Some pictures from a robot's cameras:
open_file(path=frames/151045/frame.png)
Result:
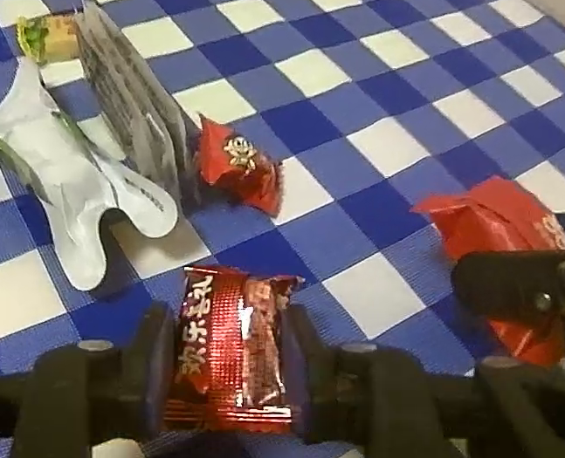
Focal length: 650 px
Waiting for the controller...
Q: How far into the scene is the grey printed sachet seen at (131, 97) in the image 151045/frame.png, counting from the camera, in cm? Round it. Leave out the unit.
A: 21
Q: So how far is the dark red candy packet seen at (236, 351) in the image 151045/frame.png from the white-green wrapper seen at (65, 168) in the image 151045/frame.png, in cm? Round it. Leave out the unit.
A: 10
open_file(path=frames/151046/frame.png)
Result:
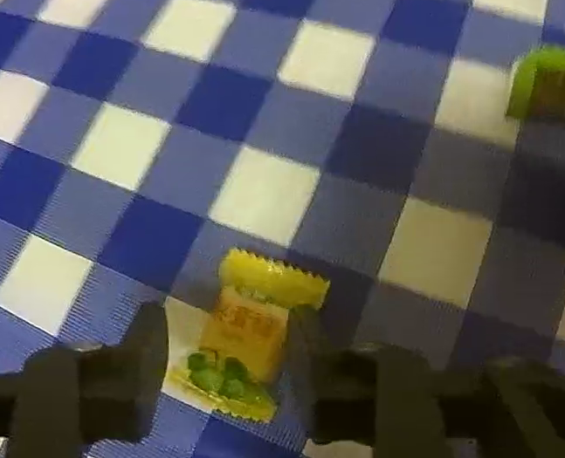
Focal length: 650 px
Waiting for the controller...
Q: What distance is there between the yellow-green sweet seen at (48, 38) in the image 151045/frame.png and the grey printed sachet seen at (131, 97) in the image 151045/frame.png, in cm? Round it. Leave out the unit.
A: 10
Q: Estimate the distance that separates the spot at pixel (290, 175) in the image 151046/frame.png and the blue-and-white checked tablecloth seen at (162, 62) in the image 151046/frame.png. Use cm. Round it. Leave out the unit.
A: 7
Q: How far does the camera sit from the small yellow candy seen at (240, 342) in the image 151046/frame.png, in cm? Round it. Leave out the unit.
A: 16
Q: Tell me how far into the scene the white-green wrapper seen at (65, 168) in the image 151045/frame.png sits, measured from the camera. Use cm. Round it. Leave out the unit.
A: 21
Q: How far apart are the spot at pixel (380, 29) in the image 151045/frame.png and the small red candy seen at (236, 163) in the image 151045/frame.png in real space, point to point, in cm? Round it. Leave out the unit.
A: 16
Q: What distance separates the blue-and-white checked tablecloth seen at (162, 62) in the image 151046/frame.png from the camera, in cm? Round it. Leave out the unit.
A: 23
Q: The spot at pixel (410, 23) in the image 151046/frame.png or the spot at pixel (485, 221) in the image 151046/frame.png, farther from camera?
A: spot at pixel (410, 23) in the image 151046/frame.png
